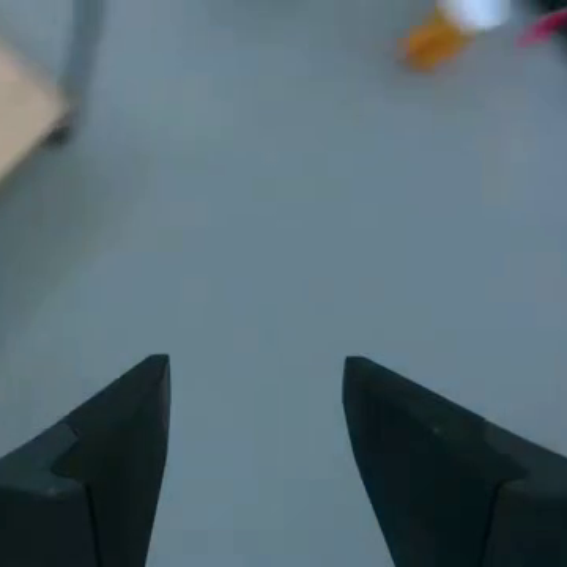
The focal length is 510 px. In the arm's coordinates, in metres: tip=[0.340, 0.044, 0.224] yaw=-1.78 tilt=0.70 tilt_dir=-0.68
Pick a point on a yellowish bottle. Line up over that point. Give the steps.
Yellowish bottle: pixel (471, 22)
Going straight down, the gripper lands at: (101, 407)
Error right in the image: about 0.253 m
Error up in the image: about 0.288 m
Image right, in the arm's axes = (cos(yaw), sin(yaw)) = (cos(-1.78), sin(-1.78)) = (-0.208, -0.978)
Image up, in the arm's axes = (-sin(yaw), cos(yaw)) = (0.978, -0.208)
Move = error right * image right + error up * image up = 0.253 * (-0.208, -0.978) + 0.288 * (0.978, -0.208) = (0.229, -0.307) m
Goal = tip + move = (0.340, 0.044) + (0.229, -0.307) = (0.569, -0.263) m
Length of the move = sqrt(0.229^2 + (-0.307)^2) = 0.383 m
Lined up already (within 0.02 m)? 0.383 >= 0.02, so no
